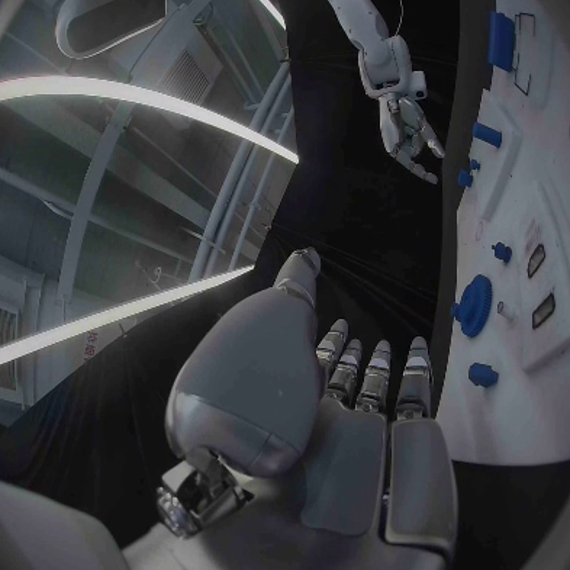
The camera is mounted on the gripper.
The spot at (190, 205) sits 208 centimeters from the camera.
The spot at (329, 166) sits 145 centimeters from the camera.
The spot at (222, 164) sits 222 centimeters from the camera.
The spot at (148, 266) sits 199 centimeters from the camera.
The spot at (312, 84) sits 115 centimeters from the camera.
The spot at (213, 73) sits 180 centimeters from the camera.
